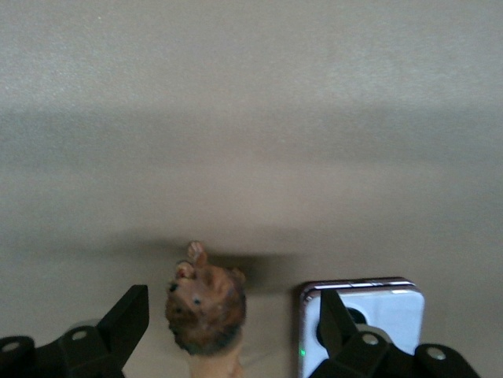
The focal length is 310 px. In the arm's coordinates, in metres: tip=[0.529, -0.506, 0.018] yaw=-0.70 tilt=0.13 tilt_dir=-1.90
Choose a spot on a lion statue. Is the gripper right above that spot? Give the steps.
Lion statue: at (206, 309)
Where the gripper would land: (234, 307)
Offset right in the picture ≈ -0.013 m
Offset up in the picture ≈ 0.010 m
Picture right, in the arm's axes = (cos(yaw), sin(yaw)) = (cos(-0.70), sin(-0.70)) = (0.765, -0.644)
Picture up, in the arm's axes = (-sin(yaw), cos(yaw)) = (0.644, 0.765)
Move = offset right × picture right + offset up × picture up = -0.013 × (0.765, -0.644) + 0.010 × (0.644, 0.765) = (-0.004, 0.016) m
New position = tip + move = (0.529, -0.506) + (-0.004, 0.016) = (0.525, -0.490) m
Length of the move = √((-0.004)² + 0.016²) = 0.016 m
Lined up (within 0.02 m)? 0.016 < 0.02, so yes
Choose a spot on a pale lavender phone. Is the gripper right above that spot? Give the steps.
Pale lavender phone: at (369, 302)
Where the gripper would land: (234, 307)
Offset right in the picture ≈ 0.078 m
Offset up in the picture ≈ -0.005 m
Picture right, in the arm's axes = (cos(yaw), sin(yaw)) = (cos(-0.70), sin(-0.70)) = (0.765, -0.644)
Picture up, in the arm's axes = (-sin(yaw), cos(yaw)) = (0.644, 0.765)
Move = offset right × picture right + offset up × picture up = 0.078 × (0.765, -0.644) + (-0.005) × (0.644, 0.765) = (0.056, -0.054) m
New position = tip + move = (0.529, -0.506) + (0.056, -0.054) = (0.585, -0.560) m
Length of the move = √(0.056² + (-0.054)²) = 0.078 m
Lined up (within 0.02 m)? 0.078 ≥ 0.02, so no
